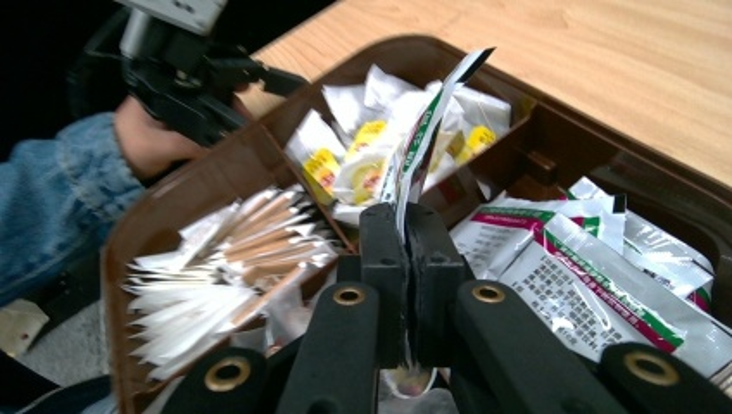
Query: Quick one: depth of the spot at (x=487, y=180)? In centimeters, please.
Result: 21.6 centimeters
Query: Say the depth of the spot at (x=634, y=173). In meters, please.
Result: 0.170 meters
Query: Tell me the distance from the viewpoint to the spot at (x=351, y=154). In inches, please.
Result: 9.4 inches
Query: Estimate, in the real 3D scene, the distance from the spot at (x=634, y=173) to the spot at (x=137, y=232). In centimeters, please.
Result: 28.6 centimeters
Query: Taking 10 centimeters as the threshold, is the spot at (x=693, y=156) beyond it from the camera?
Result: Yes
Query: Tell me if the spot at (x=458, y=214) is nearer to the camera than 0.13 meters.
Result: No
